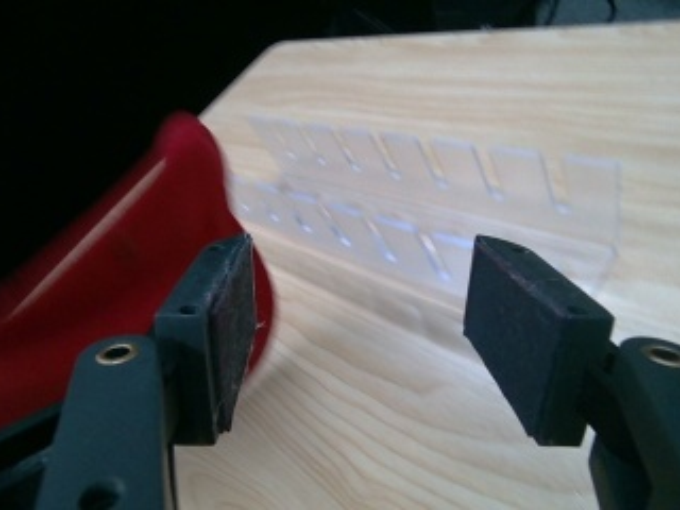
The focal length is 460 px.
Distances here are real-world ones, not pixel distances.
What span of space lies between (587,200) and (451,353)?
0.356 feet

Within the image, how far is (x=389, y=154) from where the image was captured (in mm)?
320

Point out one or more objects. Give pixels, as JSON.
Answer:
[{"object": "red fabric", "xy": [77, 296]}]

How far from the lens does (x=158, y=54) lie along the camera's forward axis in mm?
895

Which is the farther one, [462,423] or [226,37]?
[226,37]

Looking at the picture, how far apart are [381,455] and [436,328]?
0.258 ft

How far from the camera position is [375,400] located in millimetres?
265

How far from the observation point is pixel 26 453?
0.067 metres

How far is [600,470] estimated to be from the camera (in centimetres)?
7.1

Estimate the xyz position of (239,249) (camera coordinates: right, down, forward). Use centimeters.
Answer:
(-2.2, -0.1, 9.9)

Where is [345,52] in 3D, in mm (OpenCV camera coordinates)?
(6, -238, 541)

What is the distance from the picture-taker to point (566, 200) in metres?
0.257

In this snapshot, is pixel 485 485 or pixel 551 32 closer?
pixel 485 485

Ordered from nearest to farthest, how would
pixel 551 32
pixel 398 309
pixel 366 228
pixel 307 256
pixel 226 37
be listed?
1. pixel 366 228
2. pixel 398 309
3. pixel 307 256
4. pixel 551 32
5. pixel 226 37

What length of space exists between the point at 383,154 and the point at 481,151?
0.082 meters

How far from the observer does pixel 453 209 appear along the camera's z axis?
1.044 feet

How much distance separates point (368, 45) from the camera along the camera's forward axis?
0.525 meters

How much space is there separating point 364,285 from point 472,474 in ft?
0.445
